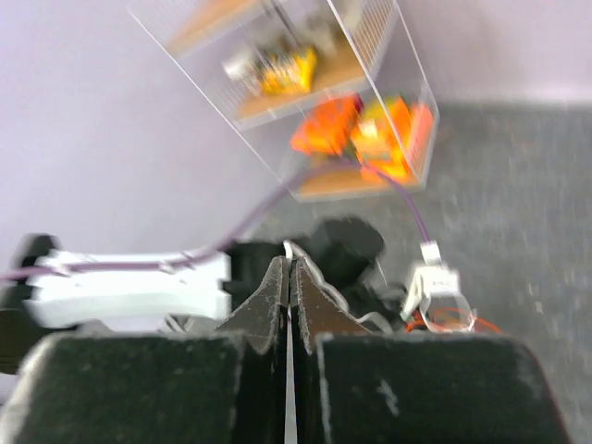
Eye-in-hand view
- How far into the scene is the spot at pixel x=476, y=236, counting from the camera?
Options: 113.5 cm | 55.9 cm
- 55.9 cm
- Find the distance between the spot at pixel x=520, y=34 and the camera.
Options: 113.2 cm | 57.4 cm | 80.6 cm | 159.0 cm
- 57.4 cm
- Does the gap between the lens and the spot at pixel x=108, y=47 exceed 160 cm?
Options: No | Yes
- No
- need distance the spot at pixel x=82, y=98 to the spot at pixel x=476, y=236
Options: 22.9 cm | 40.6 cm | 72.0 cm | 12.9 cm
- 72.0 cm
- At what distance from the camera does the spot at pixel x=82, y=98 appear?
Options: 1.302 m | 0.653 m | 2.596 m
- 0.653 m
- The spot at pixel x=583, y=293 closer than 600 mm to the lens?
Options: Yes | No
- Yes
